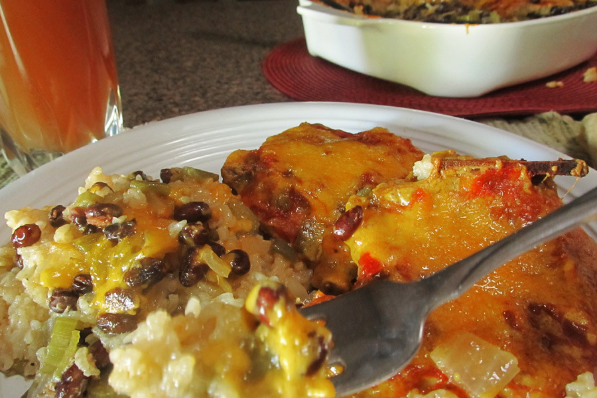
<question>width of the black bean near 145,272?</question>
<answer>About 7 mm</answer>
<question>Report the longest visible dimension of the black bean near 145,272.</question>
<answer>About 13 mm</answer>
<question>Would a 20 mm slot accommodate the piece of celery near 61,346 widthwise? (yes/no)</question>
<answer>Yes</answer>
